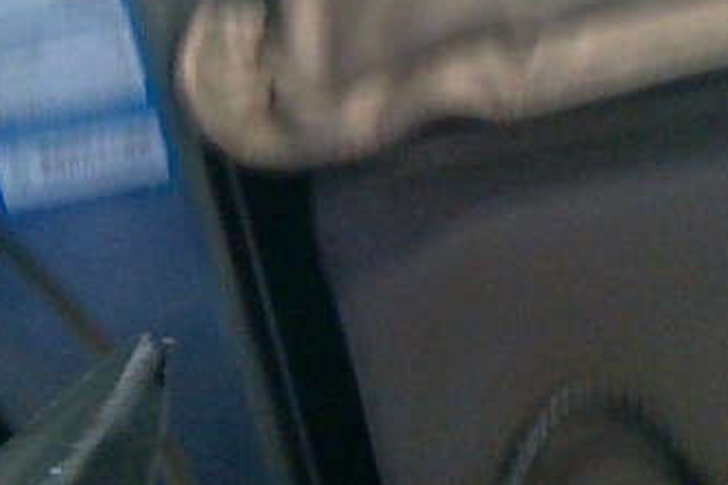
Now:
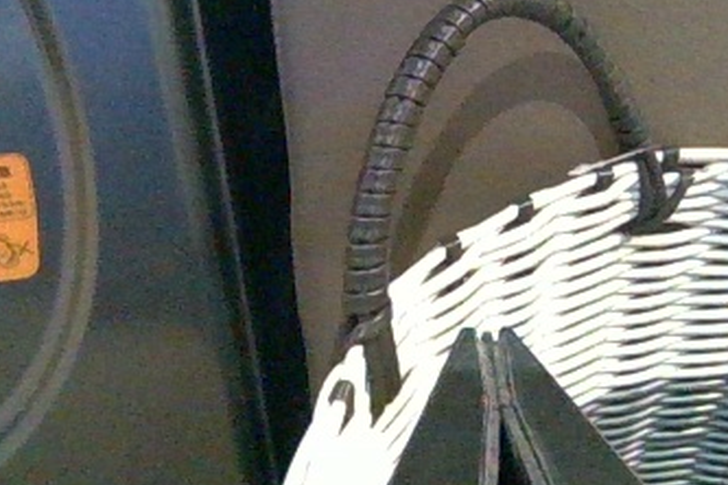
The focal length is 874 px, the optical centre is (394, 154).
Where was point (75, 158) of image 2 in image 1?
out of view
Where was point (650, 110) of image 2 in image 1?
[715, 456]
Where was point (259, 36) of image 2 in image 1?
[356, 438]
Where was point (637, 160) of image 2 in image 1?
out of view
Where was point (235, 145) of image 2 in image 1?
out of view
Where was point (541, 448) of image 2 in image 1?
on the gripper
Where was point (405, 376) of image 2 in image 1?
out of view
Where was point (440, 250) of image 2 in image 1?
out of view
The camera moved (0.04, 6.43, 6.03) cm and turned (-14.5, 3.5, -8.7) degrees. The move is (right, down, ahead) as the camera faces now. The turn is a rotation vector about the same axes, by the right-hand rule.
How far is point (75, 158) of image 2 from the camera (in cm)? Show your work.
Same point in image 1: out of view, so can't triangulate
Depth by eye ~ 32.6 cm
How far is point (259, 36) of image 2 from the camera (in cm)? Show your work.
Same point in image 1: (356, 438)
Lens distortion: small
Corrected for the turn = (356, 438) rotated by (14.5, -3.5, 8.7) degrees = (281, 197)
Parallax in y = 197 - 36 = 161 px
Pixels from centre = 197 - 154 = 43 px
Depth = (focal length * move down - pixels from centre * move ahead) / parallax = (874 * 6.43 - 43 * 6.03) / 161 = (5619.82 - 259.29) / 161 = 5360.53 / 161 = 33.3 cm
